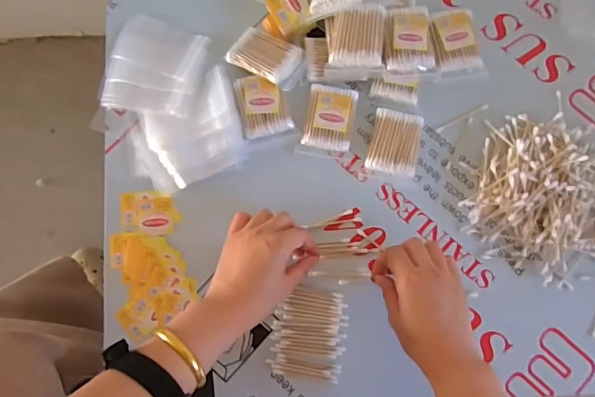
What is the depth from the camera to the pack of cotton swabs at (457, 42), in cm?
54.5
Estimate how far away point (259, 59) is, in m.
0.520
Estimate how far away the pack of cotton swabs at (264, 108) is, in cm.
53.0
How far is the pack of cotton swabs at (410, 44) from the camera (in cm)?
53.1
